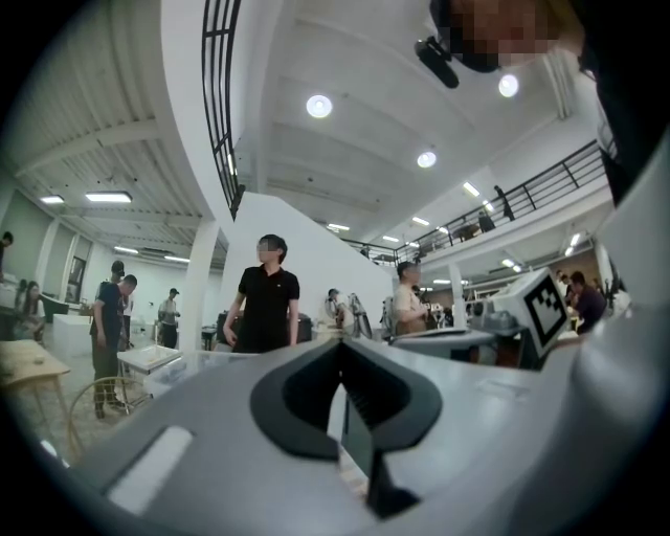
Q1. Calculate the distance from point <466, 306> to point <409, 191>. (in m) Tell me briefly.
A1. Roughly 4.99 m.

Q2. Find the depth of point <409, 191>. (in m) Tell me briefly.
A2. Roughly 6.12 m from the viewpoint.

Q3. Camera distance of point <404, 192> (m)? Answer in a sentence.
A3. Its depth is about 6.21 m.

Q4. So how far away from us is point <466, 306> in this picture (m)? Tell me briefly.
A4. Estimated at 3.84 m.

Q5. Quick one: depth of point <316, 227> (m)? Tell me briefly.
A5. Somewhere near 3.75 m.

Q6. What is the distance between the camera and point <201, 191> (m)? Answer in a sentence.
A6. Point <201, 191> sits about 1.40 m away.

